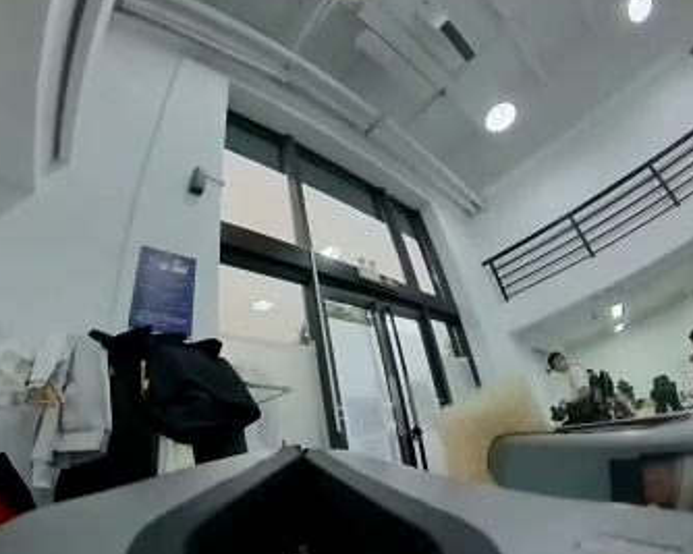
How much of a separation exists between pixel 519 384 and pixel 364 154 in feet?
15.260

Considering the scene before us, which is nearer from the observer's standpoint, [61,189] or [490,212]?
[61,189]

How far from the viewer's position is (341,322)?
281.9cm

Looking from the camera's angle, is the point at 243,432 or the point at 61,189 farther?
the point at 61,189

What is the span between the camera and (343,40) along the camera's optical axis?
11.805 feet

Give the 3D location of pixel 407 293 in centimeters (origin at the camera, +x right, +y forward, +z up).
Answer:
(73.0, 372.7, -19.3)

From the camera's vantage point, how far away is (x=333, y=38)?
11.635 ft

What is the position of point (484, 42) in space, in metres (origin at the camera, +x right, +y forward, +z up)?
(2.103, 3.927, 3.411)

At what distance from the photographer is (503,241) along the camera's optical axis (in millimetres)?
5804

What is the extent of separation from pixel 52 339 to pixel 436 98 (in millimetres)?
5425

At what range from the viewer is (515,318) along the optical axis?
525.7 centimetres

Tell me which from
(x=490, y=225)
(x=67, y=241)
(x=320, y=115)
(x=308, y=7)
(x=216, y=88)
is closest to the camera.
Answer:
(x=67, y=241)

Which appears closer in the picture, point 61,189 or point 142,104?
point 61,189

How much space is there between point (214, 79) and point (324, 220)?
1922 millimetres

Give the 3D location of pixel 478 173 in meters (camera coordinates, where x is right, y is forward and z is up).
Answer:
(2.661, 6.062, 2.076)

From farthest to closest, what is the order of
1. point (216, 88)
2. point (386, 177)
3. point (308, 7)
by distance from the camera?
point (386, 177)
point (308, 7)
point (216, 88)

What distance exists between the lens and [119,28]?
7.100 feet

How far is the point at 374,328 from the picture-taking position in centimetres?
312.8

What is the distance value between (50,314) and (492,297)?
5.840 metres

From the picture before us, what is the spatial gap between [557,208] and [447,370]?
3.802m

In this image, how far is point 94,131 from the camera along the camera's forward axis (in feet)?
4.939

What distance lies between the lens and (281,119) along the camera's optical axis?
3.622 m

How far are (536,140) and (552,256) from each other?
2309mm
